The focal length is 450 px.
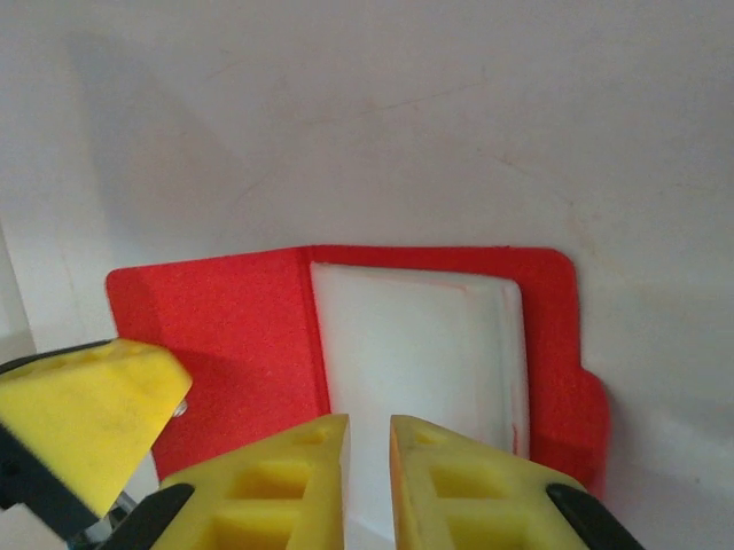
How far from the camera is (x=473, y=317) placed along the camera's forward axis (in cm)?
12.0

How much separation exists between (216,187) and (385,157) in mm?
92

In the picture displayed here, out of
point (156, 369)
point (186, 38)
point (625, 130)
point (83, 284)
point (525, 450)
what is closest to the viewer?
point (625, 130)

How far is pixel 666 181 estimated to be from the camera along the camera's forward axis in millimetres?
86

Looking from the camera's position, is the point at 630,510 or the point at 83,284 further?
the point at 83,284

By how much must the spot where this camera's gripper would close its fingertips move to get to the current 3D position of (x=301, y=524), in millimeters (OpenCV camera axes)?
(-9, -2, -38)

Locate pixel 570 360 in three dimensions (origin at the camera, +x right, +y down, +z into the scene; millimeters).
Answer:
(48, 20, 105)

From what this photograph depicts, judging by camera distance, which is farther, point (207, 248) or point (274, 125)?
point (207, 248)

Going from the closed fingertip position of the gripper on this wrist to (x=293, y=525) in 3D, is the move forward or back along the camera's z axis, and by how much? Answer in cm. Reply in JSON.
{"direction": "back", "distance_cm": 3.7}

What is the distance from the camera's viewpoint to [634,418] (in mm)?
100

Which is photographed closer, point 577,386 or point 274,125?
point 577,386

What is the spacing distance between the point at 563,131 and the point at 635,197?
0.02 m

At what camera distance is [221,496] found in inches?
2.42

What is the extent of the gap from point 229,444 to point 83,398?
0.06m

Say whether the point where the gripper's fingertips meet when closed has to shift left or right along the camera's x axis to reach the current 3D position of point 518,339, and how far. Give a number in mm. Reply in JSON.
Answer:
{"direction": "right", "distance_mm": 36}

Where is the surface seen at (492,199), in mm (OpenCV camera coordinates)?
(31, -18, 111)

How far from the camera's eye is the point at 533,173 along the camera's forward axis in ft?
0.34

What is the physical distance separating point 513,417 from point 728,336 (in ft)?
0.17

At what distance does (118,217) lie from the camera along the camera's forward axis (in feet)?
0.88

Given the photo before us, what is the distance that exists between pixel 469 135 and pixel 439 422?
3.29 inches

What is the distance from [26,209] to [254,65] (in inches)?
14.27

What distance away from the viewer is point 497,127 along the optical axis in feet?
0.35

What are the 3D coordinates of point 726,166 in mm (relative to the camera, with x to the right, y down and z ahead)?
(65, -19, 80)

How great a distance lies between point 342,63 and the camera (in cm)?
13.1

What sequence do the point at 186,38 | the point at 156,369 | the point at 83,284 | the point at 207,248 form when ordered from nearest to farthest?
1. the point at 156,369
2. the point at 186,38
3. the point at 207,248
4. the point at 83,284

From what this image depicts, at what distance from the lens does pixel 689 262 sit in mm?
87

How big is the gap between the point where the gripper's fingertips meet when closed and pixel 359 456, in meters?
0.08
